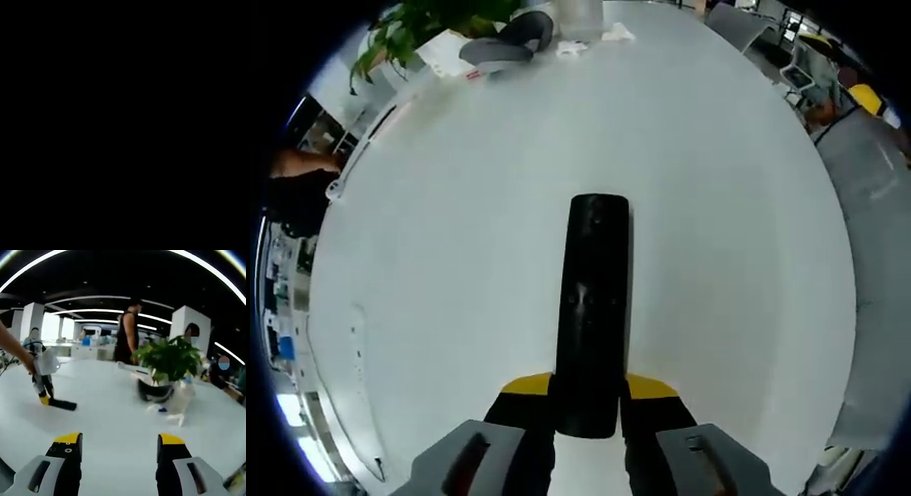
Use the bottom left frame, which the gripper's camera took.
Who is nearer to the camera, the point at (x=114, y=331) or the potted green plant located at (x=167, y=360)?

potted green plant located at (x=167, y=360)

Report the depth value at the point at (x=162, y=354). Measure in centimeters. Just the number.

47.2

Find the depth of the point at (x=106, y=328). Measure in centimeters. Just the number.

501.6

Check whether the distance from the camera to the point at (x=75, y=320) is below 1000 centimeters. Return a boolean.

true

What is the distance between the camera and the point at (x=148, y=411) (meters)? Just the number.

0.399

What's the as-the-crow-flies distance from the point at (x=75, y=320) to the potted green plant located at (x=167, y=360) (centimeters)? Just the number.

586.9

